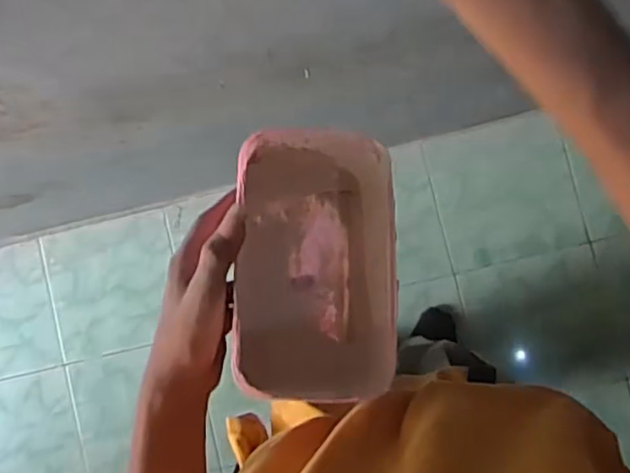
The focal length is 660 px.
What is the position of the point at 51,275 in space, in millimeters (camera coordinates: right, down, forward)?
(-597, 89, 1495)

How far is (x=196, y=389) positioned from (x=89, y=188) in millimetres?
848

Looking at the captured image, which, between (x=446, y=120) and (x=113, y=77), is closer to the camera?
(x=113, y=77)

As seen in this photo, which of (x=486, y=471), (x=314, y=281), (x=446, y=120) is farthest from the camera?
(x=446, y=120)

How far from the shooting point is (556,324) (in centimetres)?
136.6

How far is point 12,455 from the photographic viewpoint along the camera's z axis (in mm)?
1436

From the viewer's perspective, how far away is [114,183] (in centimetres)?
122.2

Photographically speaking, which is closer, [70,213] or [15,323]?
[70,213]

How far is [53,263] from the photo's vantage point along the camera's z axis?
149.7 centimetres

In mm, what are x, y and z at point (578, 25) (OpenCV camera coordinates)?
(134, -107, 336)

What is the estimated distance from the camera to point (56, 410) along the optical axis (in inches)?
57.55

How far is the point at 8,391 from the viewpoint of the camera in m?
1.476

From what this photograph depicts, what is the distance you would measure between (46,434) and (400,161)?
0.985 meters

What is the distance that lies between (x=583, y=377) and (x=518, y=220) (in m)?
0.346

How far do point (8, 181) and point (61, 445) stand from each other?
2.226 feet

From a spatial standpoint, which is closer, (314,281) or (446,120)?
(314,281)

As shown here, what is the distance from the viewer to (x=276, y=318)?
0.505m

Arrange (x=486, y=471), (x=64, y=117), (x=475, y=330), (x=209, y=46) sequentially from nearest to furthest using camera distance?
(x=486, y=471)
(x=209, y=46)
(x=64, y=117)
(x=475, y=330)

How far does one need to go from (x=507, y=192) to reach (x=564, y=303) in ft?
0.842

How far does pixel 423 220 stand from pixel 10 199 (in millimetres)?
828

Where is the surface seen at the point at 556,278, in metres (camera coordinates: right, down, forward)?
(0.499, 0.086, 1.362)

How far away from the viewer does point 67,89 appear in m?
0.712

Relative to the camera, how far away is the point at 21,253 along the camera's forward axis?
148.4cm
